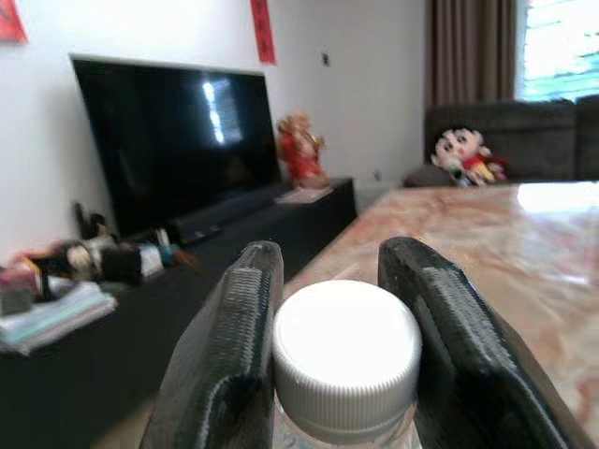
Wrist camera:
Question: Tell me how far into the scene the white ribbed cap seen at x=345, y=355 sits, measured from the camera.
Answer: approximately 6.5 centimetres

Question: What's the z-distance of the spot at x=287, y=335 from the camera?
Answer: approximately 6.9 centimetres

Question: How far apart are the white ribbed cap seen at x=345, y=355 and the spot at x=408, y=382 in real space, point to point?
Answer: approximately 1.1 centimetres

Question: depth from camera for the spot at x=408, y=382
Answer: approximately 6.3 centimetres

